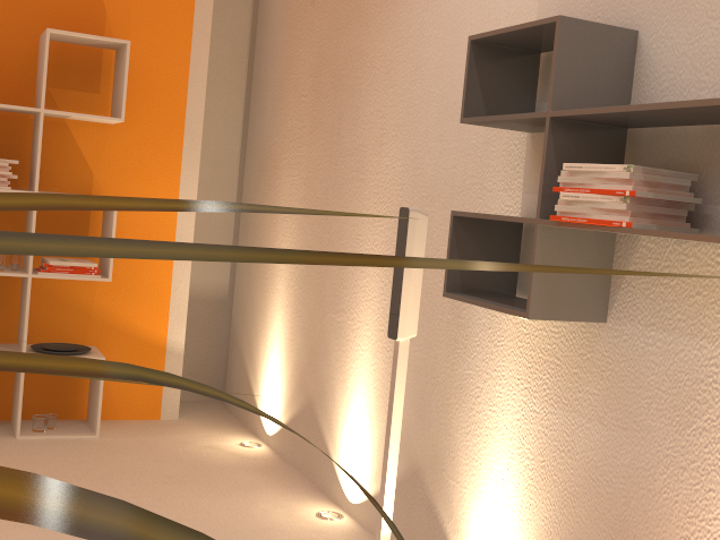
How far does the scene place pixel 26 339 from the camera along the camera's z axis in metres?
4.96

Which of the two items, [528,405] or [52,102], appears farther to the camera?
[52,102]

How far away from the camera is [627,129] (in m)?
2.67

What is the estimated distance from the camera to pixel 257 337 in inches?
220

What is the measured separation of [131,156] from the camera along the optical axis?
215 inches

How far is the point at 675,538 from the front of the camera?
7.90 ft

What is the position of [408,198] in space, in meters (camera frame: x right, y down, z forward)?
(0.19, -0.28, 3.91)

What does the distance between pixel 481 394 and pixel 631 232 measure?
1.19 m

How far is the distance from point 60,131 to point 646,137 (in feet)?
11.8

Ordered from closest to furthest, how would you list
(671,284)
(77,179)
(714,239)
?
(714,239) < (671,284) < (77,179)

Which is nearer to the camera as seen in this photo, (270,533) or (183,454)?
(270,533)

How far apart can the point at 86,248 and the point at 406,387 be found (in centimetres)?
363

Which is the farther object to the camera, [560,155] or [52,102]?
[52,102]

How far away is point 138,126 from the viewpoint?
5.46 meters

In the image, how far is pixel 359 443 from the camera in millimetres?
4200

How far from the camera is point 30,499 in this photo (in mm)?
278

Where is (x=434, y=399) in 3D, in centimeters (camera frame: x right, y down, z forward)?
(27, 46, 361)

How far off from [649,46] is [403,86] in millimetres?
1526

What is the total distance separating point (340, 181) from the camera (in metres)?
4.58

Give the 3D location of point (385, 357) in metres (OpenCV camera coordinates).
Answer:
(0.10, 0.35, 4.01)

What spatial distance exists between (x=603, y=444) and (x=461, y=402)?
2.62 feet

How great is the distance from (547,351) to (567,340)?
11cm

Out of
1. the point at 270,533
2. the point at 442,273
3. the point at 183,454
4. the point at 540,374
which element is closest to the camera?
the point at 540,374
